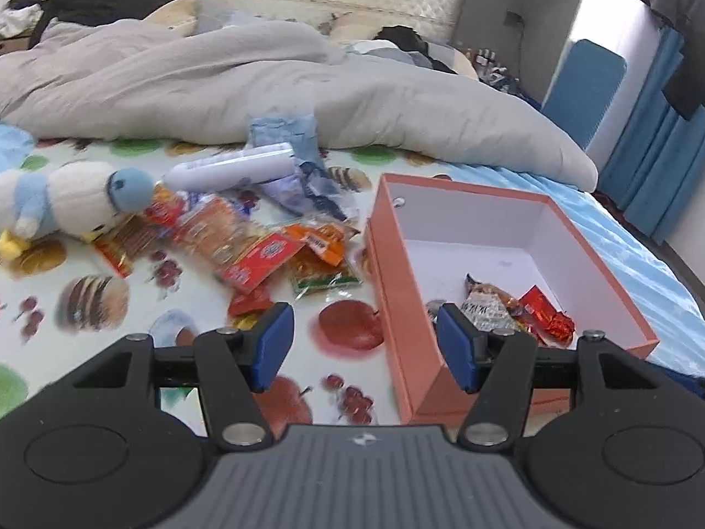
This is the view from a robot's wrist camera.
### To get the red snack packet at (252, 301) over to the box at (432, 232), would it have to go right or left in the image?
right

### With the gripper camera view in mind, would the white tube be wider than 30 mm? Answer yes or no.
yes

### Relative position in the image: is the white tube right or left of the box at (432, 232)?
left

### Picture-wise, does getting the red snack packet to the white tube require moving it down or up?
up

